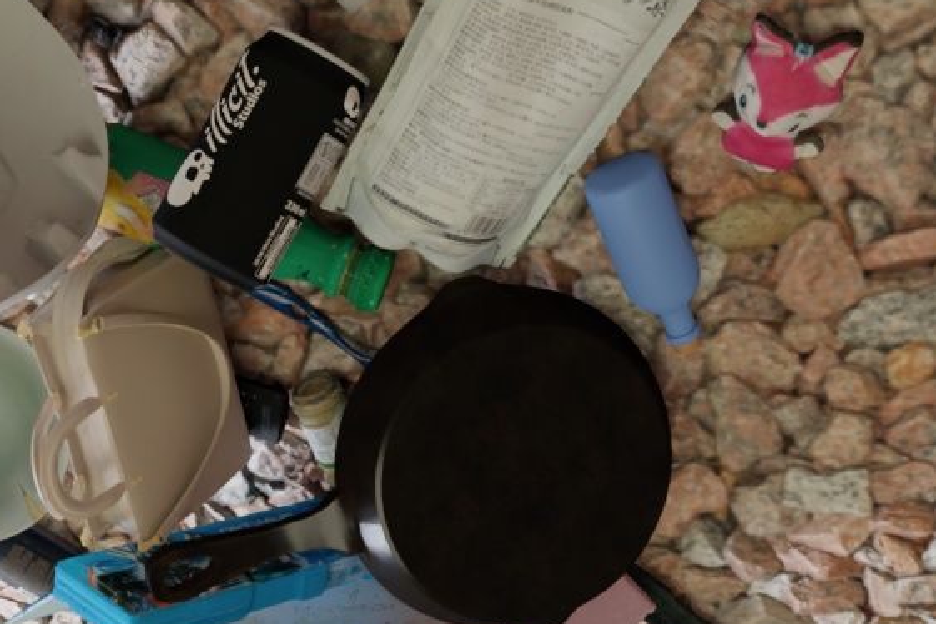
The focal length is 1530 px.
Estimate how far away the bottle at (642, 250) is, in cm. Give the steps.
Opposite edges: (613, 158), (685, 347)
Actual size ≈ 12.3 cm
Size in pixels = √((685 - 613)² + (347 - 158)²) = 202 px
Depth = focal length × actual size / size in pixels = 1530 × 12.3 / 202 = 93.2 cm
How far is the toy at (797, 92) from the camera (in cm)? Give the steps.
Opposite edges: (835, 35), (781, 170)
Actual size ≈ 8.1 cm
Size in pixels = √((835 - 781)² + (170 - 35)²) = 145 px
Depth = focal length × actual size / size in pixels = 1530 × 8.1 / 145 = 85.5 cm
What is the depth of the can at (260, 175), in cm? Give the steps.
Opposite edges: (324, 48), (200, 268)
Actual size ≈ 15.2 cm
Size in pixels = √((324 - 200)² + (268 - 48)²) = 253 px
Depth = focal length × actual size / size in pixels = 1530 × 15.2 / 253 = 91.9 cm
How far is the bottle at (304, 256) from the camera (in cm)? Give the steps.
Opposite edges: (109, 149), (385, 290)
Actual size ≈ 20.2 cm
Size in pixels = √((385 - 109)² + (290 - 149)²) = 310 px
Depth = focal length × actual size / size in pixels = 1530 × 20.2 / 310 = 99.7 cm
